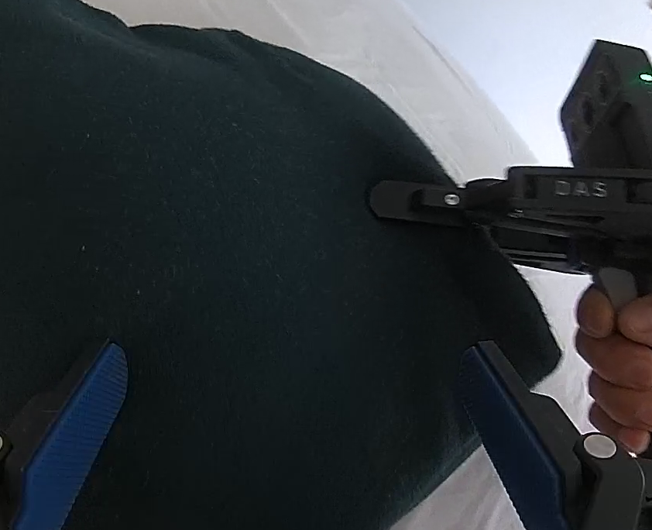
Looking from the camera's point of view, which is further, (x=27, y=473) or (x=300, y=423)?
(x=300, y=423)

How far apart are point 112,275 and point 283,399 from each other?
0.068m

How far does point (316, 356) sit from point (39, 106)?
5.14 inches

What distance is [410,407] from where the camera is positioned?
0.178 meters

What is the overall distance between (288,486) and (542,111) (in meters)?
1.371

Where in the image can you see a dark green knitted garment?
(183,259)

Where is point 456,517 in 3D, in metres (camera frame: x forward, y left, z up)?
(0.218, -0.069, -0.131)

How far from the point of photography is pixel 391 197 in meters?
0.211

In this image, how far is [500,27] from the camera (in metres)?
1.255

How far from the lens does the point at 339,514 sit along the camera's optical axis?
0.493 feet

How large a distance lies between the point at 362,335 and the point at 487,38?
4.623 feet

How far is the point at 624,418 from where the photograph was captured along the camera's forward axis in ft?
0.555

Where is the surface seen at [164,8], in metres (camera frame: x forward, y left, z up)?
(0.318, 0.123, 0.197)

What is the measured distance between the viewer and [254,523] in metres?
0.136

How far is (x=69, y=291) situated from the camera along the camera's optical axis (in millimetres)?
130

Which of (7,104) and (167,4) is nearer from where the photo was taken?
(7,104)

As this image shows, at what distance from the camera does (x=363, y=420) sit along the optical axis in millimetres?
167
